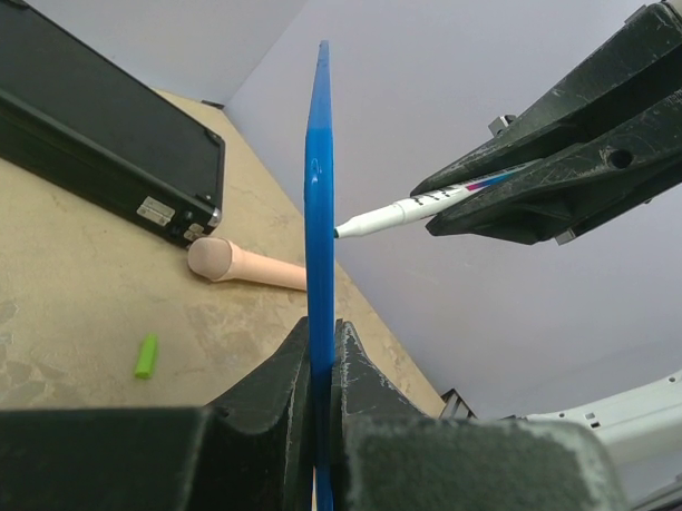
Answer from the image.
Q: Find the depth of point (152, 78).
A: 74.7 cm
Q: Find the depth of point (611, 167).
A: 17.5 cm
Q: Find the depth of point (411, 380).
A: 69.9 cm
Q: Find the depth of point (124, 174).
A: 43.2 cm
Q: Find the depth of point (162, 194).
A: 45.4 cm
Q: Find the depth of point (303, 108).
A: 85.2 cm
